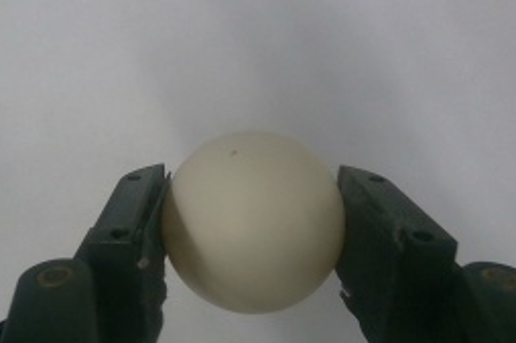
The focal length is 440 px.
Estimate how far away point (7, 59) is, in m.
0.209
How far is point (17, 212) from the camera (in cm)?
20.2
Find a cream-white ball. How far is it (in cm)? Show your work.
Location: (254, 220)
Edges: (253, 132), (253, 313)
Size in the image = 313 - 132 = 181 px
Real size ≈ 3.2 cm
Distance = focal length · real size / size in the image = 440 · 3.2 / 181 = 7.8 cm
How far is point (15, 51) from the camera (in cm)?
20.9
